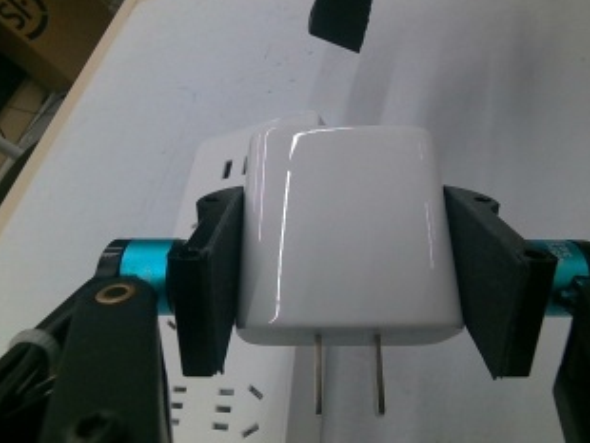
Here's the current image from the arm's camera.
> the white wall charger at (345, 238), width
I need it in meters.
It measures about 0.040 m.
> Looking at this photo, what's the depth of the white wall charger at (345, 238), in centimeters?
7.9 cm.
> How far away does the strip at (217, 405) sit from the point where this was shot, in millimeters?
The camera is 168 mm from the strip at (217, 405).
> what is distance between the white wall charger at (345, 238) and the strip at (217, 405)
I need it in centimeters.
The distance is about 12.3 cm.
